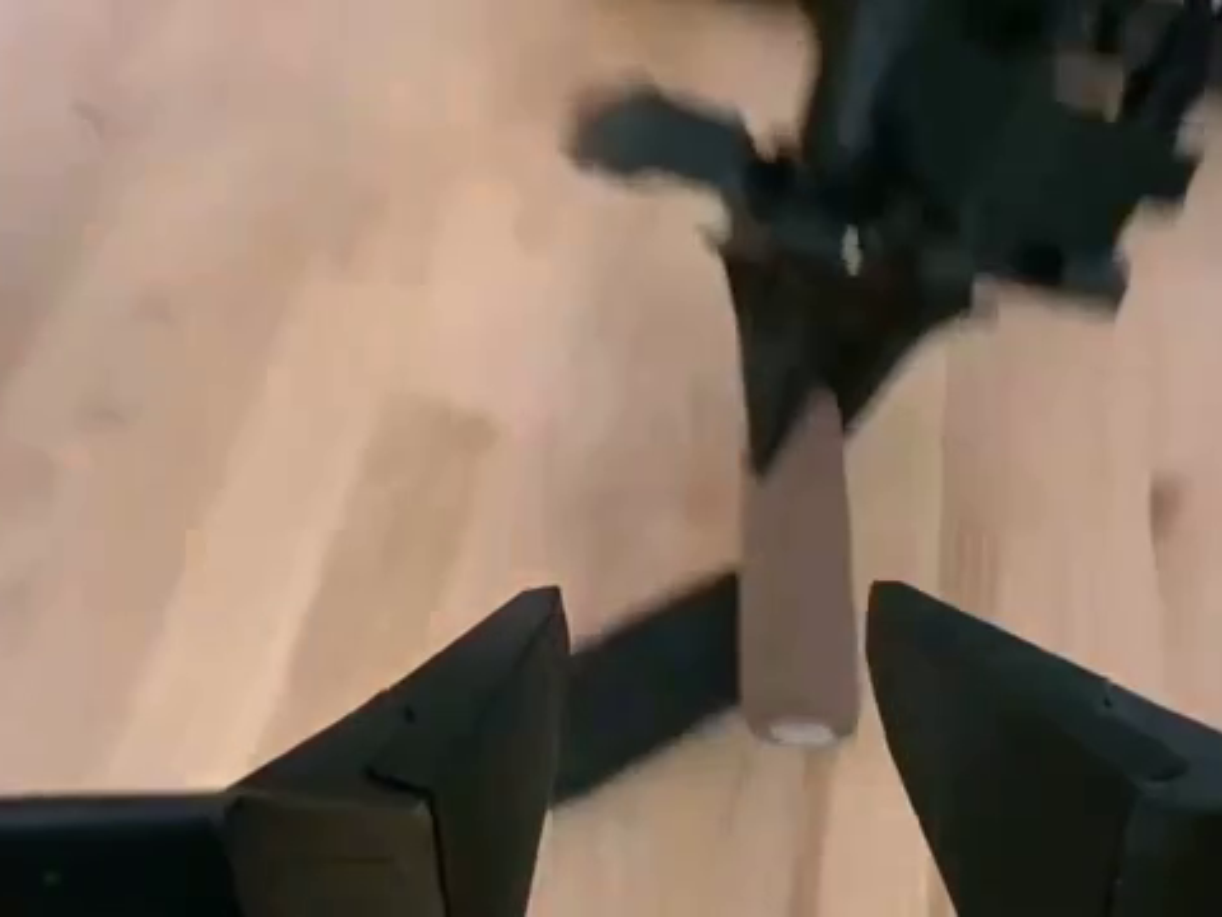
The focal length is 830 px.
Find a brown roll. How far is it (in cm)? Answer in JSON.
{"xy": [800, 645], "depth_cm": 23.7}
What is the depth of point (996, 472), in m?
0.36
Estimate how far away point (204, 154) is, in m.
0.38
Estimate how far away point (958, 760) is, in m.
0.08
